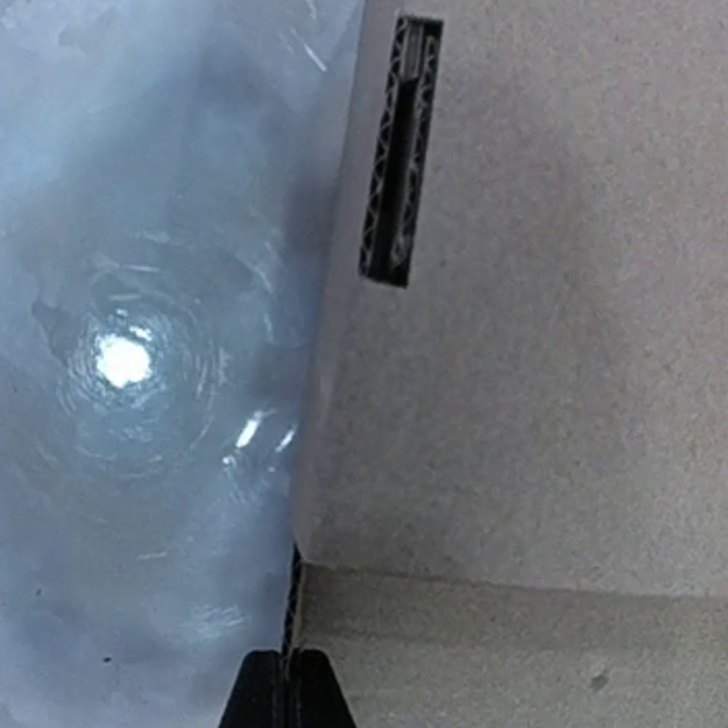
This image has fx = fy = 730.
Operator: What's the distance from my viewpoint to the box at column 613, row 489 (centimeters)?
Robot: approximately 7.2 cm
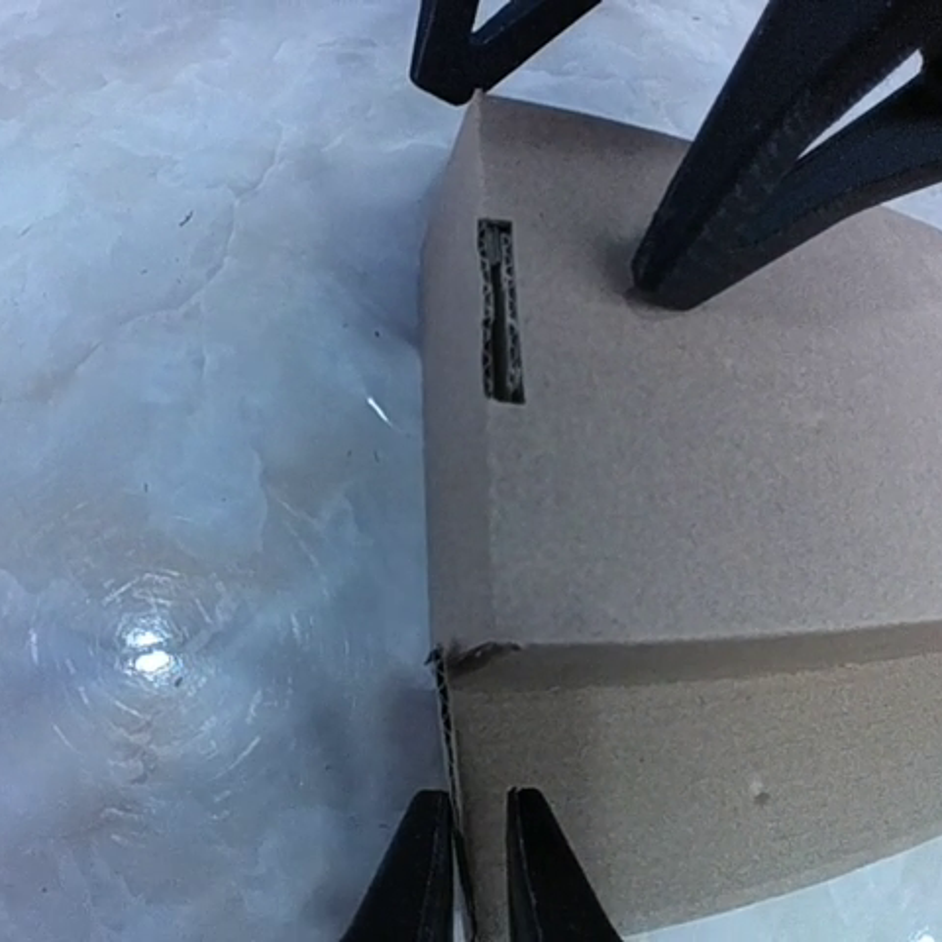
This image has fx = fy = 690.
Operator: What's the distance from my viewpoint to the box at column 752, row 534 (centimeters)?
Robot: approximately 9.1 cm
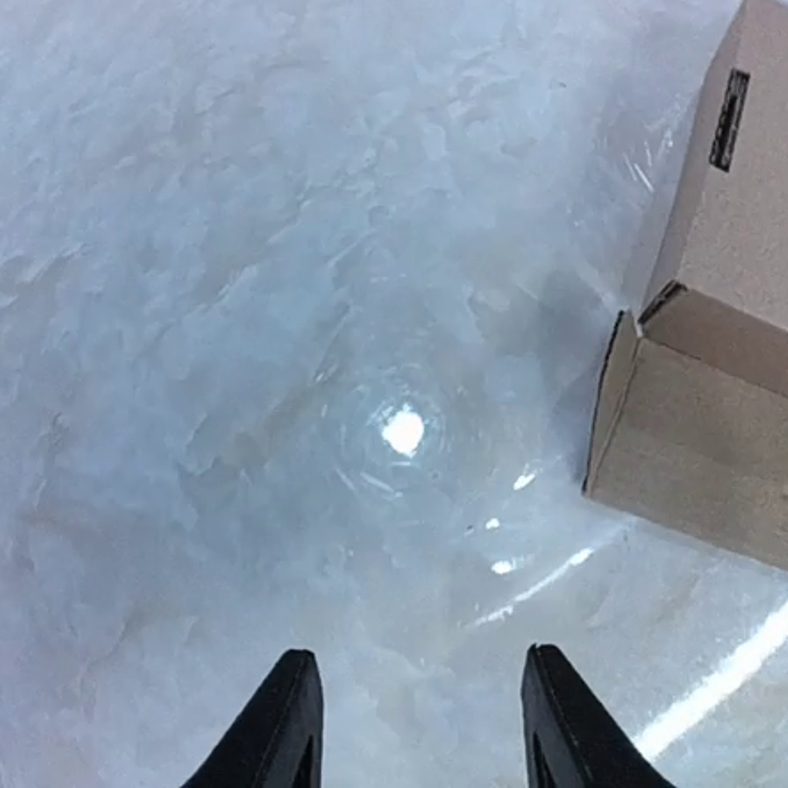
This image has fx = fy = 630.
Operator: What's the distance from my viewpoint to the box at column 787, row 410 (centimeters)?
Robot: approximately 16.7 cm
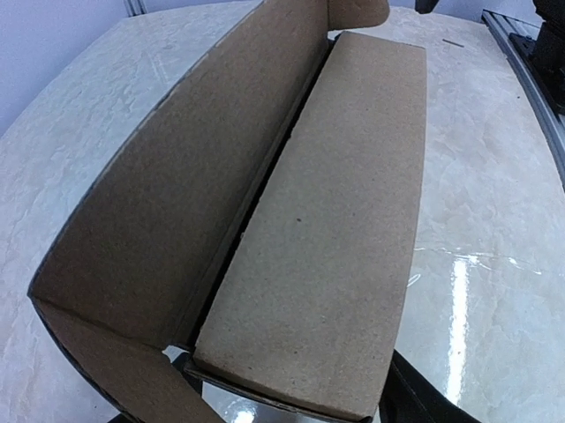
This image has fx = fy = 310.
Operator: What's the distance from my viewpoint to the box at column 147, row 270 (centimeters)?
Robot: approximately 7.0 cm
